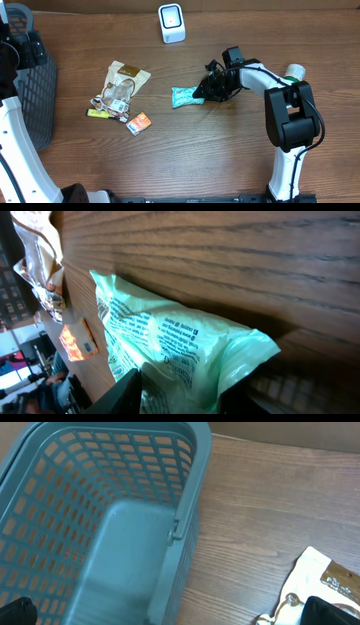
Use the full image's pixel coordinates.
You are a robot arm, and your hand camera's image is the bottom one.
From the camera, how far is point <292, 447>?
56.8 centimeters
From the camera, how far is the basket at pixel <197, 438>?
28.0 centimeters
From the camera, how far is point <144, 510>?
56.6 centimeters
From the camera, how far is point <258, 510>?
52.6 centimeters
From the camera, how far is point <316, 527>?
49.0 centimeters
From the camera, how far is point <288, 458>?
55.9 centimeters
